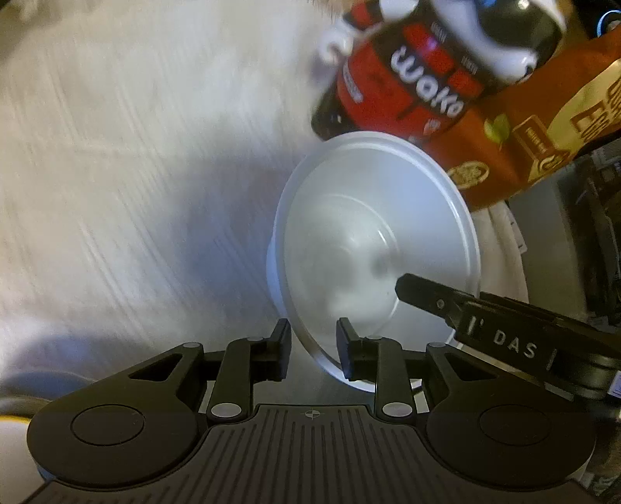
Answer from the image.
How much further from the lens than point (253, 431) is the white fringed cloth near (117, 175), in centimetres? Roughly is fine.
11 cm
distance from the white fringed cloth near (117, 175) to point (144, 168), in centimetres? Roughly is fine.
2 cm
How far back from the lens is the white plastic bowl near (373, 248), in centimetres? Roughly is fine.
20 cm
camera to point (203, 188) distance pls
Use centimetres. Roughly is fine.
19 cm
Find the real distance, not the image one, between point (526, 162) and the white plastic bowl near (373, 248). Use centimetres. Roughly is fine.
16 cm
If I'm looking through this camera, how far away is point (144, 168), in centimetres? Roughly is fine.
17 cm
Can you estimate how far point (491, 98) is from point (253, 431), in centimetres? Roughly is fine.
24 cm
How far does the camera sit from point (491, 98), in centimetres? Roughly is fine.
17 cm
